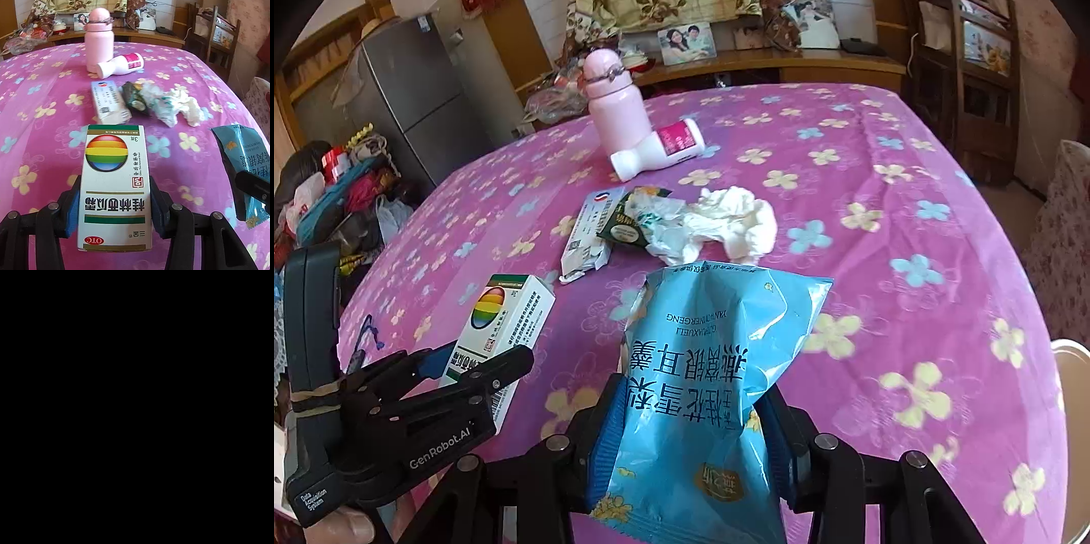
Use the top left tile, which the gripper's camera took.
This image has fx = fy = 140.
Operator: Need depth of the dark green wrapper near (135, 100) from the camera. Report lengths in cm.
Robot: Close to 20.6 centimetres.
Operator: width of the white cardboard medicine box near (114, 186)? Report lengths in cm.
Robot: Approximately 4.9 centimetres.
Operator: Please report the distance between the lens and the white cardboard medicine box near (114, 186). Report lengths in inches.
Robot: 3.8 inches or so.
